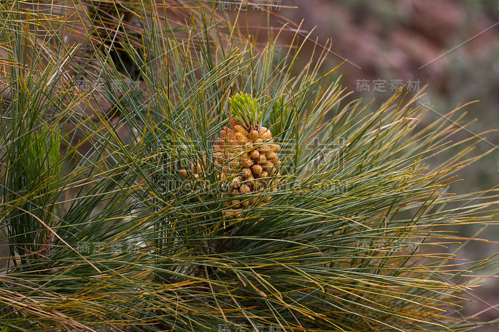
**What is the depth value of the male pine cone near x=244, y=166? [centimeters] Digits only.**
59.7

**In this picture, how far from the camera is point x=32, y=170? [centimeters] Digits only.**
57.2

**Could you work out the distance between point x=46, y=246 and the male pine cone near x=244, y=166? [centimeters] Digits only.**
22.0

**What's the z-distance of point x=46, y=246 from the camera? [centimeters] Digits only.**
59.9

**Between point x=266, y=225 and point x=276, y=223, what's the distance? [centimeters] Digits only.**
1.2

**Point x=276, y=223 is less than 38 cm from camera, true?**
no

